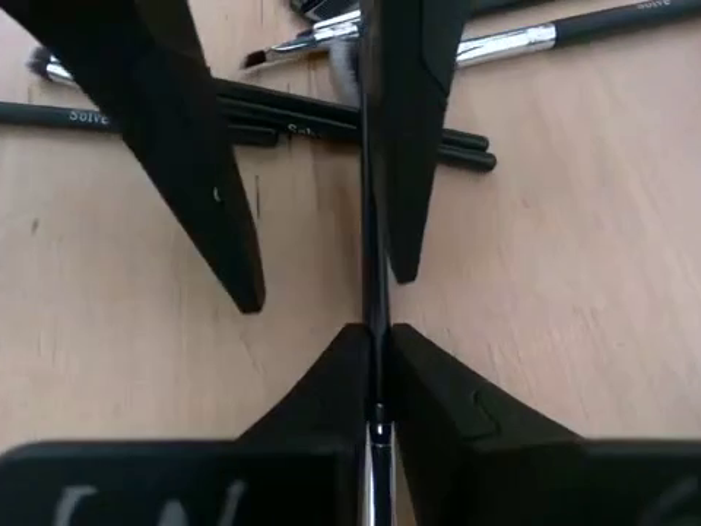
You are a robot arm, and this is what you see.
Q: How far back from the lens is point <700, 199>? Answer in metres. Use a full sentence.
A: The camera is separated from point <700, 199> by 0.116m.
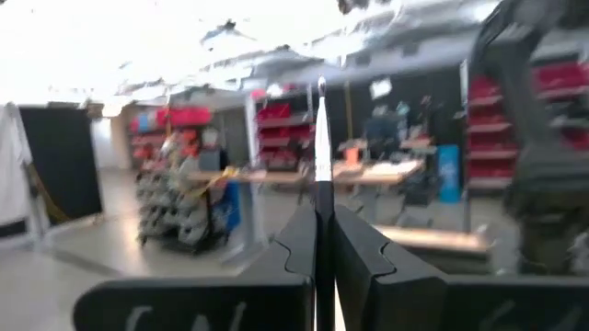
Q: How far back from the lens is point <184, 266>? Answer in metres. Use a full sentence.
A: The camera is separated from point <184, 266> by 2.576m.
